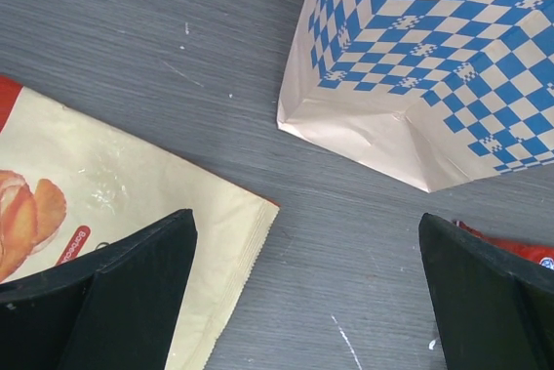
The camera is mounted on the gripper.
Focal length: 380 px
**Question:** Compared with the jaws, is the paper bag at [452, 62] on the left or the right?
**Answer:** right

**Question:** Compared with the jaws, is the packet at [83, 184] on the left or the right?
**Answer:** left

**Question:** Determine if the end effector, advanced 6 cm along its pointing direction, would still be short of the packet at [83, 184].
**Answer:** yep

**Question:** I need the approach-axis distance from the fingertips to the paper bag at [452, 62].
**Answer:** 3.8 in

